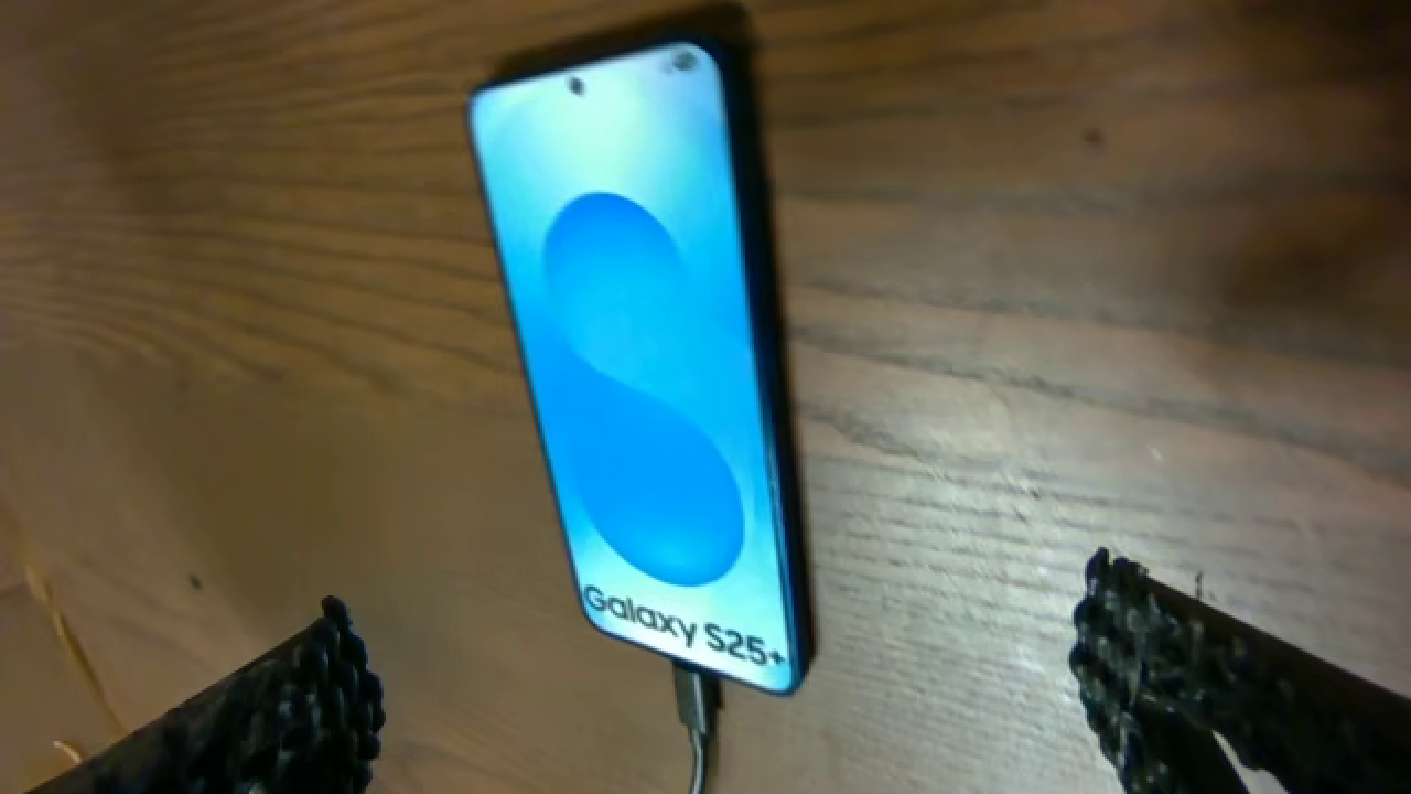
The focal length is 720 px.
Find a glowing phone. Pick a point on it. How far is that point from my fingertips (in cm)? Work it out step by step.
Where the fingertips would meet: pixel (697, 656), depth ≈ 9.5 cm
Glowing phone: pixel (620, 173), depth ≈ 15.3 cm
Forward = object depth - fingertip depth = 15.3 - 9.5 = 5.8 cm
Right of the fingertips ≈ -1.7 cm
Down from the fingertips ≈ -8.2 cm
Straight-line distance = √(forward² + right² + down²) = √(5.8² + (-1.7)² + (-8.2)²) = 10.2 cm
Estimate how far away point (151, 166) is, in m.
0.281
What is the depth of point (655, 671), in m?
0.224
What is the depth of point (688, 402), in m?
0.167
